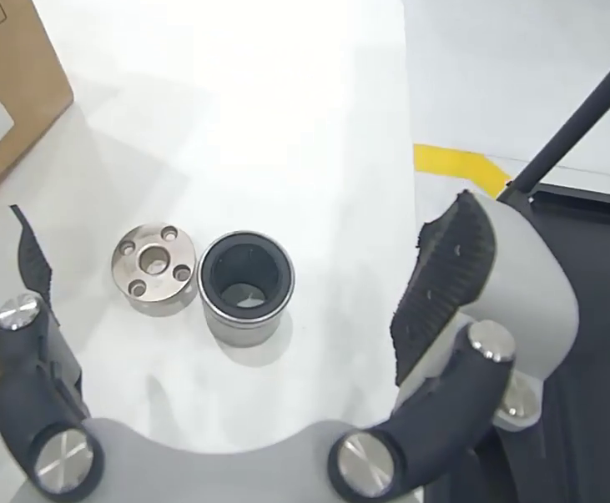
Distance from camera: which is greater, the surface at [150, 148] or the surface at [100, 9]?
surface at [100, 9]
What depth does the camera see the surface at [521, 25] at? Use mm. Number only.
1503
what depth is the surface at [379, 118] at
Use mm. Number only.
362
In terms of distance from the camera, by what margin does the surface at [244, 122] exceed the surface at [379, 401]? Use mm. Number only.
76
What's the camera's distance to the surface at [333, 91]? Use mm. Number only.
370
